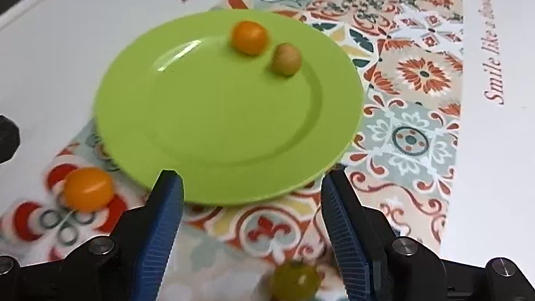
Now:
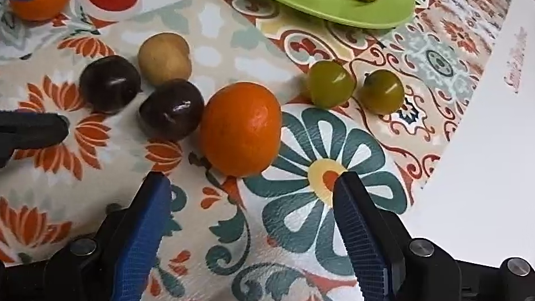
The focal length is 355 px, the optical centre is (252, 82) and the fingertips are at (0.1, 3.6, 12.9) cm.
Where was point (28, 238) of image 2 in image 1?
out of view
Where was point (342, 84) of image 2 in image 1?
[307, 282]
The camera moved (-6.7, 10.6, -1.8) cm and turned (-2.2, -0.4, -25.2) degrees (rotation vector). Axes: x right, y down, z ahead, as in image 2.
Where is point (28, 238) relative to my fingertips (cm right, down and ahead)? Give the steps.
In image 1: out of view, so can't triangulate
Depth by eye ≈ 11.0 cm
Right of the camera ≈ -8.9 cm
Down from the camera ≈ 6.2 cm
Offset = (right, down, depth) - fingertips = (-8.9, 6.2, 11.0) - (0.1, 3.6, 12.9) = (-9.0, 2.6, -1.9) cm
If I closed now, would that point be between the fingertips? no
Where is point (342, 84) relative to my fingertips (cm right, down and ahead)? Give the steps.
In image 1: (307, 282)
Lens distortion: too large to triangulate
Depth by eye ≈ 18.9 cm
Right of the camera = (x - centre x) × depth / focal length = (342 - 252) × 18.9 / 355 = 4.8 cm
Down from the camera = (y - centre y) × depth / focal length = (84 - 82) × 18.9 / 355 = 0.1 cm
Offset = (right, down, depth) - fingertips = (4.8, 0.1, 18.9) - (0.1, 3.6, 12.9) = (4.7, -3.5, 6.0) cm
If I closed now, would that point be between the fingertips? no
